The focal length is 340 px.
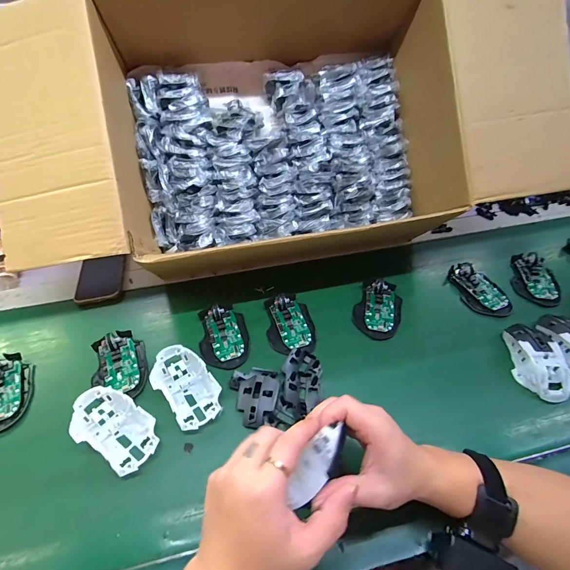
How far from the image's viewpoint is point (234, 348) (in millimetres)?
507

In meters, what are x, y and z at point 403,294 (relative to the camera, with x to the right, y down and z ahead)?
(0.204, 0.017, 0.583)

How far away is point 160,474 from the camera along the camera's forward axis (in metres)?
0.40

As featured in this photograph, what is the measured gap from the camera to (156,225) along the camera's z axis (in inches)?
22.86

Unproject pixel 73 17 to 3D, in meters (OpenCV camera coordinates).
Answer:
(-0.266, -0.335, 0.425)

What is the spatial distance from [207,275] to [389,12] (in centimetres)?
57.0

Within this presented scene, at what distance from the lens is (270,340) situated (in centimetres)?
52.1

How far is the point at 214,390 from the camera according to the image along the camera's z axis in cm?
45.4

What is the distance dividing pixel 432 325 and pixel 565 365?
0.17m

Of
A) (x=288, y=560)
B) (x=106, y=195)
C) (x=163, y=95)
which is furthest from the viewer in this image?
(x=163, y=95)

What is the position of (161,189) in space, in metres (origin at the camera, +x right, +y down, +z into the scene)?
(-0.214, -0.166, 0.587)

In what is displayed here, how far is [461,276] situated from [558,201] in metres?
0.37

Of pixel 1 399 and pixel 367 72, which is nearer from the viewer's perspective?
pixel 1 399

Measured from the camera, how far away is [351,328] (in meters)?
0.54

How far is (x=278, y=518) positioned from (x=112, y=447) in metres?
0.26

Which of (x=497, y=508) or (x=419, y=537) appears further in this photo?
(x=419, y=537)

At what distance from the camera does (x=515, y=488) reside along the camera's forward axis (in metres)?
0.32

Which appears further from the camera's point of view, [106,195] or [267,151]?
[267,151]

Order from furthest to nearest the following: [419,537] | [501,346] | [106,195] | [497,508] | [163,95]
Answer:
[163,95] → [501,346] → [106,195] → [419,537] → [497,508]

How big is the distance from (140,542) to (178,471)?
2.87 inches

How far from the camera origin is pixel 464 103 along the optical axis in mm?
494

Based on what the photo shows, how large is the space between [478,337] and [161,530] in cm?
49.8

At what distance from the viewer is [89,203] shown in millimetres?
444
